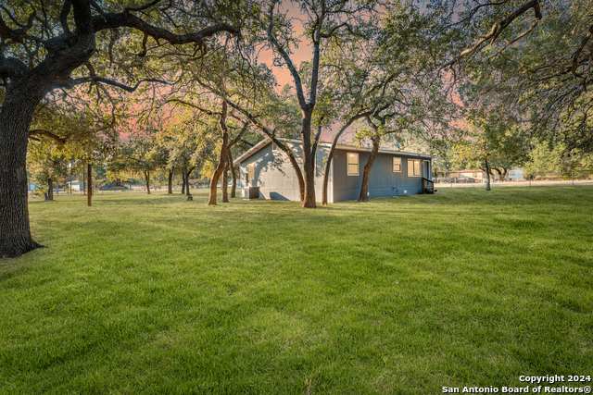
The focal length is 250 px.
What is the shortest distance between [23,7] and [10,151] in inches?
182

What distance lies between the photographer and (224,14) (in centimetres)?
651

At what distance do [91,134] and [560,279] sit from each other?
12804mm

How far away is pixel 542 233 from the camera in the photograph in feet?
19.2

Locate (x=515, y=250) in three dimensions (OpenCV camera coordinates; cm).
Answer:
(413, 100, 475)

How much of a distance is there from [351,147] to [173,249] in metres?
12.6

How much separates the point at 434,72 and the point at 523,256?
5.26 metres

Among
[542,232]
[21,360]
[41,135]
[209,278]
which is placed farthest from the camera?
[41,135]

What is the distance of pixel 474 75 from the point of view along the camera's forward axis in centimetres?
783

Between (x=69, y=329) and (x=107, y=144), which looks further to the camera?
(x=107, y=144)

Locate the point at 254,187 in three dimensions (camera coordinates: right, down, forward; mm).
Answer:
(-3462, -837, 20672)

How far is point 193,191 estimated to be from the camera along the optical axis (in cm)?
4134

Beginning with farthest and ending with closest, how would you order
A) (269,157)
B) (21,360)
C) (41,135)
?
1. (269,157)
2. (41,135)
3. (21,360)

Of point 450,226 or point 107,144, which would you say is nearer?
point 450,226

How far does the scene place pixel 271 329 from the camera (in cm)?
244

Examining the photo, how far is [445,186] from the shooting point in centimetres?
3619

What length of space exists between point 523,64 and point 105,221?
15549 millimetres

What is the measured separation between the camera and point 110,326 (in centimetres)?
256

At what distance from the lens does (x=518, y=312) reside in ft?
8.67

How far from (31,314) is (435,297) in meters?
4.62

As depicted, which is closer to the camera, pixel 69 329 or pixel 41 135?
pixel 69 329

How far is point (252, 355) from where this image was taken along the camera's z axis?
208cm

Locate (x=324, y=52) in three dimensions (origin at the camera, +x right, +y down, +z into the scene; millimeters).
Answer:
(1434, -7381, 12773)
